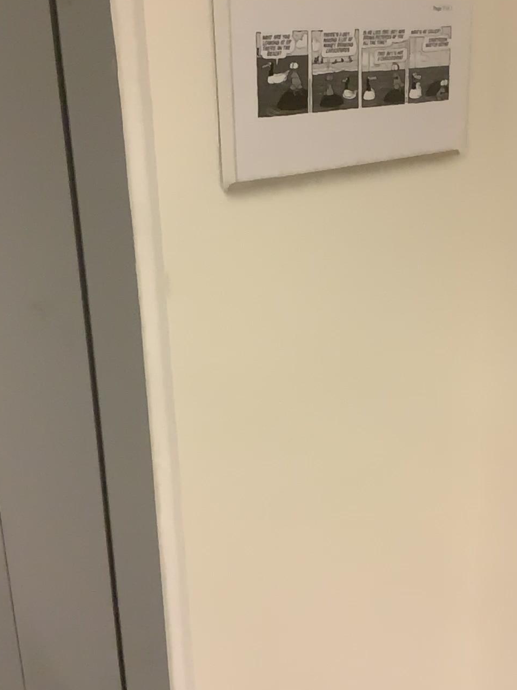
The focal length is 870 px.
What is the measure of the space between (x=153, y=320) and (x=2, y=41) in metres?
0.19

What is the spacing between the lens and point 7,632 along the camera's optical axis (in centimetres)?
61

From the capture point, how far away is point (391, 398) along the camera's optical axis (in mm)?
720

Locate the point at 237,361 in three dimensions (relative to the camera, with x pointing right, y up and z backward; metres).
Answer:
(-0.01, -0.01, -0.62)

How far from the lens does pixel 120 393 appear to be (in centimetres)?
60

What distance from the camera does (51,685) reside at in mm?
643

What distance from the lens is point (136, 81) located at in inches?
20.6

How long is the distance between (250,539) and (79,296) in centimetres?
24

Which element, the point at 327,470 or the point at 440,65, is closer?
the point at 440,65

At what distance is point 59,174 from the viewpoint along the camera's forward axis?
21.1 inches

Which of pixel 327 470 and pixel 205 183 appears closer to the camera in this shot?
pixel 205 183

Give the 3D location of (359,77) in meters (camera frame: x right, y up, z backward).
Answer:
(0.07, 0.19, -0.61)

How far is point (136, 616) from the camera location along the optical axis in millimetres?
667

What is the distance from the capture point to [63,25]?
20.1 inches

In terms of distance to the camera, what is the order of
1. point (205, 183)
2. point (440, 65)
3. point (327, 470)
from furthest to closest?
point (327, 470) → point (440, 65) → point (205, 183)

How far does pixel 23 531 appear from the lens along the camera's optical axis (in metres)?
0.59

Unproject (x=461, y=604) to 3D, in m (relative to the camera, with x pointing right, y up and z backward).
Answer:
(0.19, -0.25, -0.84)

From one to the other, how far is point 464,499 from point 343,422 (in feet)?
0.58

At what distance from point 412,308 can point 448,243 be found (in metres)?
0.06

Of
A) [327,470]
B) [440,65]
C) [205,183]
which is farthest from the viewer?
[327,470]

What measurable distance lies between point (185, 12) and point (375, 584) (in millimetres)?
505

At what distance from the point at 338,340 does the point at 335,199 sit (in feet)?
0.36
